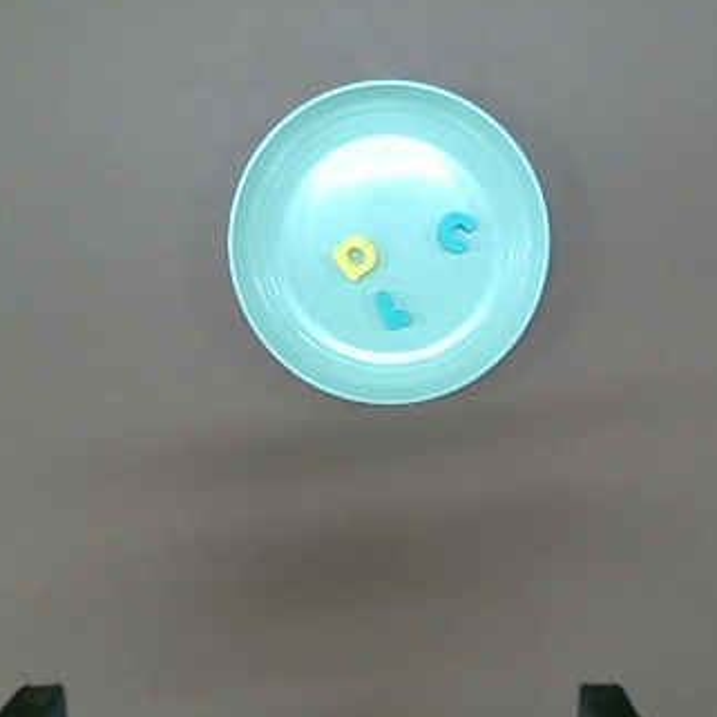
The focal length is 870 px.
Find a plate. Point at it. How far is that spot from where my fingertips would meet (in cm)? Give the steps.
Where the fingertips would meet: at (325, 703), depth ≈ 16.4 cm
Plate: at (389, 237), depth ≈ 55.1 cm
Forward = object depth − fingertip depth = 55.1 − 16.4 = 38.7 cm
Right of the fingertips ≈ 1.7 cm
Down from the fingertips ≈ -15.0 cm
Distance = √(forward² + right² + down²) = √(38.7² + 1.7² + (-15.0)²) = 41.5 cm
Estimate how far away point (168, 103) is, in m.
0.543
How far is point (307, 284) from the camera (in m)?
0.555
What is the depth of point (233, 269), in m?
0.532
